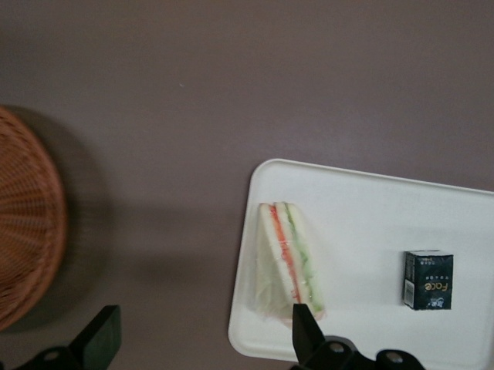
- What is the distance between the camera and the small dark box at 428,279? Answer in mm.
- I'd estimate 378 millimetres.
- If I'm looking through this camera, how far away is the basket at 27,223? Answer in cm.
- Roughly 37.4 centimetres from the viewpoint.
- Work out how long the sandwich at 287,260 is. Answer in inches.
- About 6.0 inches, I think.
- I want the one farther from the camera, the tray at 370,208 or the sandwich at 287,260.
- I think the tray.
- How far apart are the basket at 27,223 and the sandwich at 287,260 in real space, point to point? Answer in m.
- About 0.326 metres.
